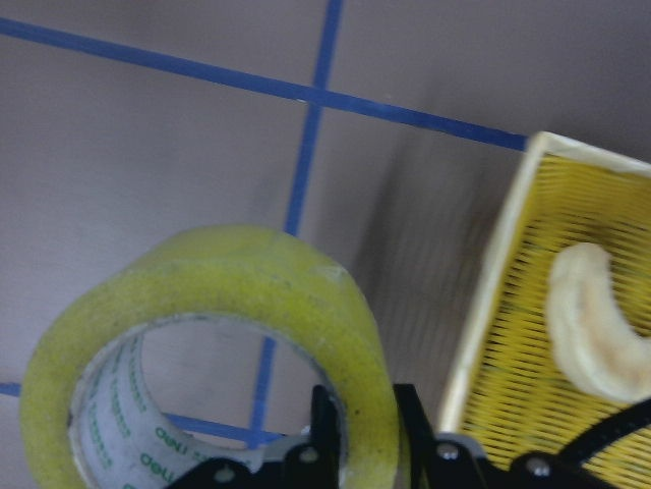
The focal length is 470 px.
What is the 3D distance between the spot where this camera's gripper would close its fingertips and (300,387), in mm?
177

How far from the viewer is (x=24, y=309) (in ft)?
1.047

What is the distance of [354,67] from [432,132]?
0.066 metres

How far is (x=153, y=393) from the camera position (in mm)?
328

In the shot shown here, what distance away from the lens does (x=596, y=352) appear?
10.96 inches

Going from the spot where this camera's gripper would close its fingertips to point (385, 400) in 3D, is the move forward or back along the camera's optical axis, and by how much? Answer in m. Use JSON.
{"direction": "back", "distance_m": 0.026}

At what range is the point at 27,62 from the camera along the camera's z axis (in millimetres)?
298

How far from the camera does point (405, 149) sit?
30.9 centimetres

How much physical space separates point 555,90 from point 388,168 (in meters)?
0.119

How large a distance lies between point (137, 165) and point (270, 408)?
0.187 metres

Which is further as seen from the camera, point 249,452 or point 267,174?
point 267,174

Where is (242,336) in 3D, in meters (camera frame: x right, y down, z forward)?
(-0.058, 0.062, 0.324)

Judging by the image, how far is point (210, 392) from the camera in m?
0.329

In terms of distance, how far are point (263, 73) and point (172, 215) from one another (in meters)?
0.109

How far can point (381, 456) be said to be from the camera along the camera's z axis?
0.452ft

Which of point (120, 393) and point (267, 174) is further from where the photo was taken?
point (267, 174)

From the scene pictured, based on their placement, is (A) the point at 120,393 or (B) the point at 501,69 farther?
(B) the point at 501,69

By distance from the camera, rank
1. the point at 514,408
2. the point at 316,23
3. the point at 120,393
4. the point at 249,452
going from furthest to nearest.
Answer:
the point at 514,408
the point at 316,23
the point at 249,452
the point at 120,393

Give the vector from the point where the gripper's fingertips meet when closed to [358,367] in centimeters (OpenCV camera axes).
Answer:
(-0.3, -2.4, -2.9)

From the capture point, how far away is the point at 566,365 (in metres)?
0.289

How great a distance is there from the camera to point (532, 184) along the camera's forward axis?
0.261m

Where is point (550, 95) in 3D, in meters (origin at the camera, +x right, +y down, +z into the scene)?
(0.145, -0.098, 0.306)

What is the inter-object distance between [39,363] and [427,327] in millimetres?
247

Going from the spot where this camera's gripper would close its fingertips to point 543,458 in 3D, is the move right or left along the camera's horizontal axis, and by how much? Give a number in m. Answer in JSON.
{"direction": "right", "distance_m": 0.038}

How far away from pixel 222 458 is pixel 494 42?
11.53 inches

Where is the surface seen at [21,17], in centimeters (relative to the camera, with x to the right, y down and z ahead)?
(-19.2, -14.4, 29.4)

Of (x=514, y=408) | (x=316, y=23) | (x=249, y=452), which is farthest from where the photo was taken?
(x=514, y=408)
